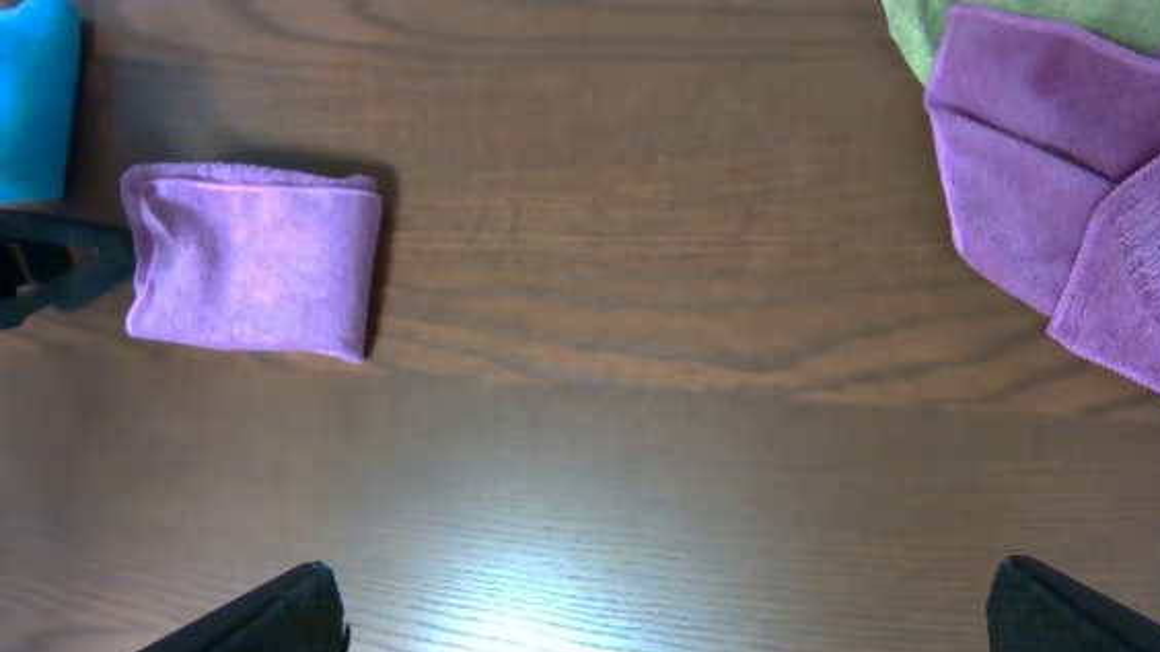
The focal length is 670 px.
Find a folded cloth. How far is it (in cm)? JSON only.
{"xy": [254, 260], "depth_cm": 39.6}
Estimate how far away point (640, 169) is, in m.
0.388
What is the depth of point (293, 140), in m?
0.437
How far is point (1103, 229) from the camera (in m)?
0.311
